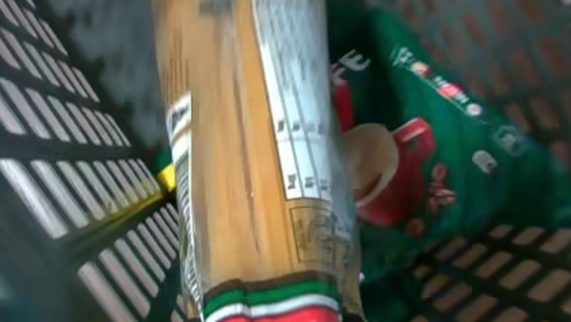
| greater camera distance (point column 400, row 26, point column 503, row 131) | Point column 400, row 26. |
| point column 518, row 257 z-depth | 25.8 cm. |
| more distant of point column 27, row 294 / point column 143, row 311 | Point column 143, row 311. |
| depth of point column 460, row 110 | 24.9 cm. |
| distance from camera to point column 449, row 288 | 26.9 cm. |
| distance from point column 518, row 257 to point column 449, row 288 | 4.5 cm. |
| direct distance point column 460, row 110–point column 27, row 294 | 22.8 cm. |
